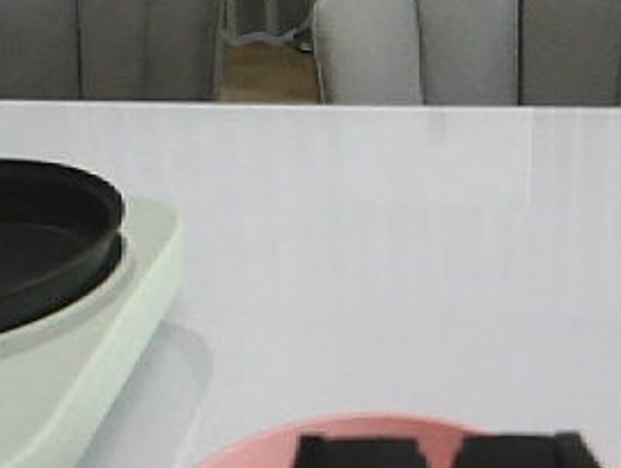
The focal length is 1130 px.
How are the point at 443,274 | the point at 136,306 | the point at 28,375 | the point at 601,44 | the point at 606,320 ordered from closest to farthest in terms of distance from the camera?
the point at 28,375 → the point at 136,306 → the point at 606,320 → the point at 443,274 → the point at 601,44

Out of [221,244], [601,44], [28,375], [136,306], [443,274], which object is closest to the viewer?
[28,375]

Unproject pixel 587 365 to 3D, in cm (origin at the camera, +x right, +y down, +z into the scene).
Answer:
(13.4, 6.4, 53.7)

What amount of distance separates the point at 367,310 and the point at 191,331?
0.09 meters

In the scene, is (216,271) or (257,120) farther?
(257,120)

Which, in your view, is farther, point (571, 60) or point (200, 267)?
point (571, 60)

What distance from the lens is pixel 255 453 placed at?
38.3cm

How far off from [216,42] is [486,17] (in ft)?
1.31

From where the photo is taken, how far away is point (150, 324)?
51.7cm

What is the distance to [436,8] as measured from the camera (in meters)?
1.31

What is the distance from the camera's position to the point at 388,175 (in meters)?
0.79

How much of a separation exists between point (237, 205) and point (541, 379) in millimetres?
284

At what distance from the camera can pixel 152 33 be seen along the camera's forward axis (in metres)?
1.61

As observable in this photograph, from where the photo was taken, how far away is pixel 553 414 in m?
0.50

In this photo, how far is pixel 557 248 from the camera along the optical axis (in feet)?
2.18

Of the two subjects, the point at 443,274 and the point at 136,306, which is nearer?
the point at 136,306

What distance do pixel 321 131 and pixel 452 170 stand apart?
0.440 feet

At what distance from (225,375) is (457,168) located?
31.6cm

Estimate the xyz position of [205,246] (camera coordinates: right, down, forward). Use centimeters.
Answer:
(-6.3, 0.7, 68.6)

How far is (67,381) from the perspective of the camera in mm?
427

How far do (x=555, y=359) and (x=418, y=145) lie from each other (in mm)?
337

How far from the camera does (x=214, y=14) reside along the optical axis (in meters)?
1.52

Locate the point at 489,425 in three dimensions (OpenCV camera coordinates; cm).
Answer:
(7.9, 8.4, 49.4)
